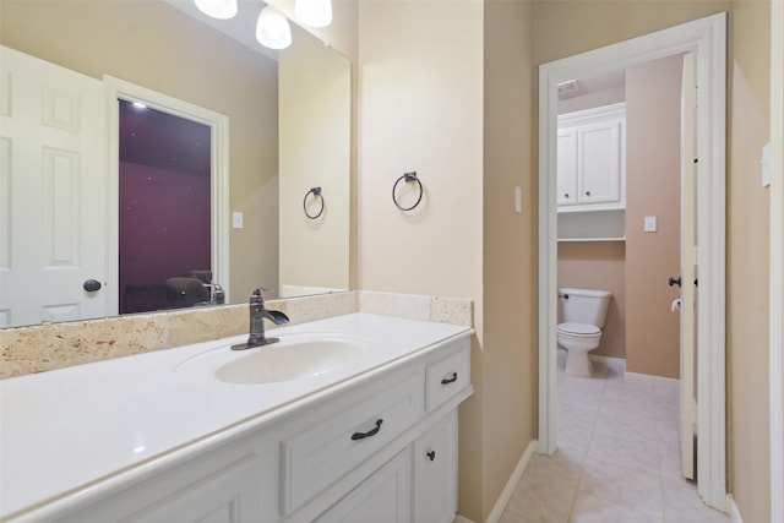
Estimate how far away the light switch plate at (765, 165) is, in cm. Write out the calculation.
Edge pixels: (766, 144), (765, 187)
Real span ≈ 12.4 cm
Span in the image = √((766 − 765)² + (187 − 144)²) = 43 px
Focal length ≈ 360 px
Depth = focal length × real span ÷ span in the image = 360 × 12.4 ÷ 43 = 103.8 cm
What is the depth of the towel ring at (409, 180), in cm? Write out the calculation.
Edge pixels: (407, 172), (407, 212)
Real span ≈ 15.8 cm
Span in the image = 212 − 172 = 40 px
Depth = focal length × real span ÷ span in the image = 360 × 15.8 ÷ 40 = 142.2 cm
